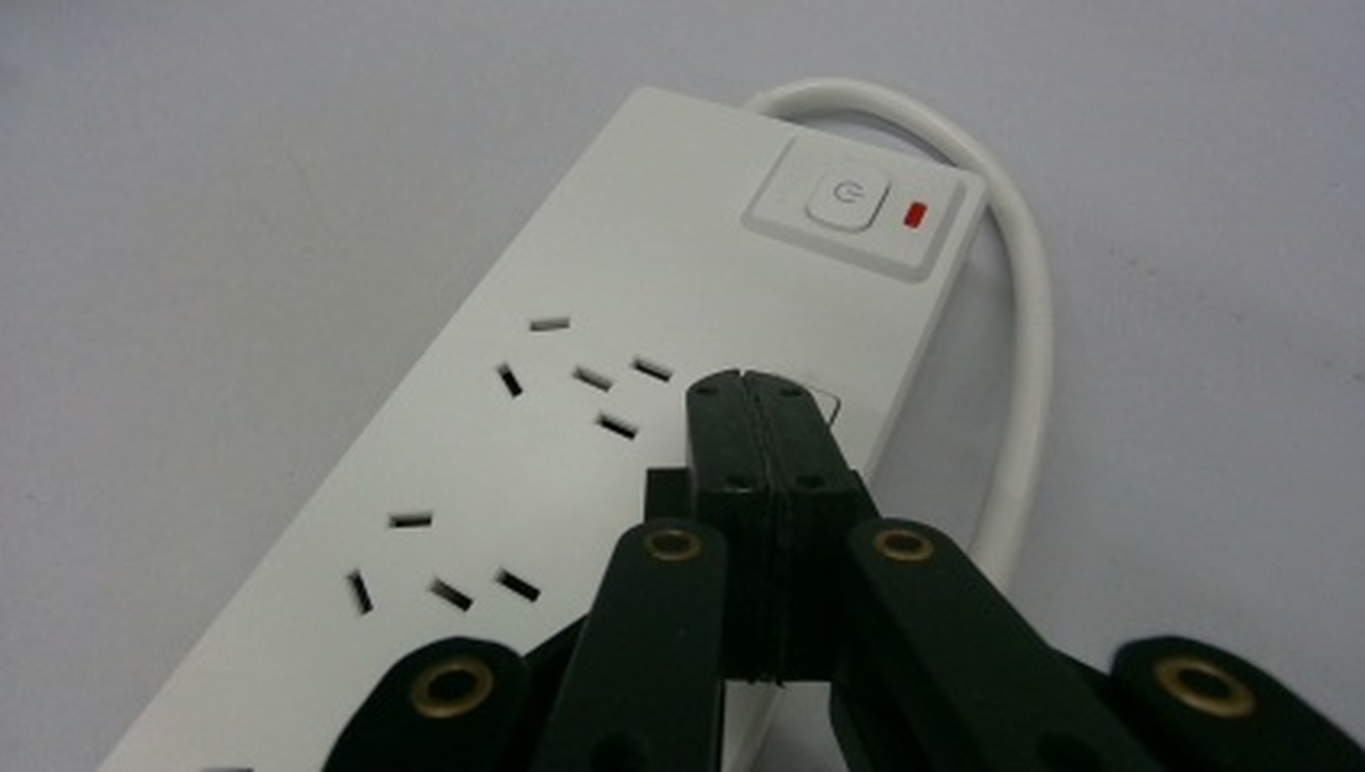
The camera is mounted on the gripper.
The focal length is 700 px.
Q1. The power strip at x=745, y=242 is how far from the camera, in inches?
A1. 5.6 inches

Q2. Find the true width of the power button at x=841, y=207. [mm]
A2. 13 millimetres

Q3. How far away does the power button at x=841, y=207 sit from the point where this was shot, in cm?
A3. 14.0 centimetres

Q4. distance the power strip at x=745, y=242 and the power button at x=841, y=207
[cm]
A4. 2.1 centimetres

